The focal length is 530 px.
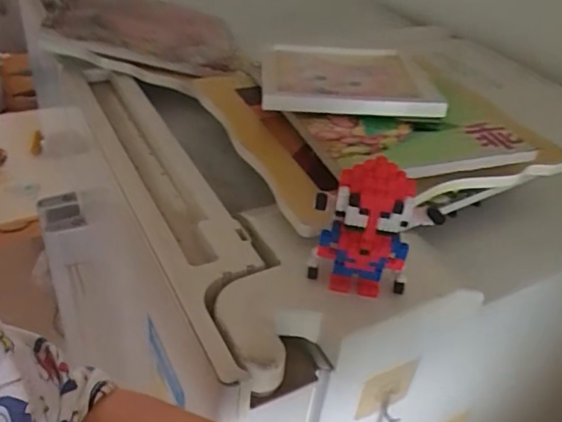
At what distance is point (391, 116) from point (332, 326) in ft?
0.70

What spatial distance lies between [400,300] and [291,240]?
0.323 feet

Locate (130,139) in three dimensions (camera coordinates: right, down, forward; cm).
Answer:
(-17.6, -8.3, 62.4)

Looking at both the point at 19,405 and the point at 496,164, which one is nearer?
the point at 19,405

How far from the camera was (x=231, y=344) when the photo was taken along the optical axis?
35.7 cm

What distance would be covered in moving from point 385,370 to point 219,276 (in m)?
0.15

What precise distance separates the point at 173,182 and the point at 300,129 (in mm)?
137

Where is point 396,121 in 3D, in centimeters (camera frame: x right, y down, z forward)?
(10.7, -8.3, 49.5)

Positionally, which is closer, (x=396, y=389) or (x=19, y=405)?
(x=19, y=405)

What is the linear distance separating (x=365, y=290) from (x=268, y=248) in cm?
8.9

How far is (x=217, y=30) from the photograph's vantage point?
84.9 cm

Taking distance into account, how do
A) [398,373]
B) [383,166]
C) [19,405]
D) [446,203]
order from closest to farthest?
1. [19,405]
2. [383,166]
3. [398,373]
4. [446,203]

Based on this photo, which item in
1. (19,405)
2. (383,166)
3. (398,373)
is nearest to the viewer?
(19,405)

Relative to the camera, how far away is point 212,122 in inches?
25.37

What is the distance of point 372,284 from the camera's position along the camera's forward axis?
0.40 meters

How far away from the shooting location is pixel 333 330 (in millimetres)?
384

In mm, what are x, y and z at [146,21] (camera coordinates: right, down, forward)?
(-204, -286, 808)

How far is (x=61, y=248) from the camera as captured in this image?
869mm

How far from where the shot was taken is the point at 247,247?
1.432 feet

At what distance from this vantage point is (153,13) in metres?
0.85

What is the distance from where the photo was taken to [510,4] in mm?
589

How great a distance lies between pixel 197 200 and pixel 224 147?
0.501ft

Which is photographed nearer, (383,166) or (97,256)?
(383,166)
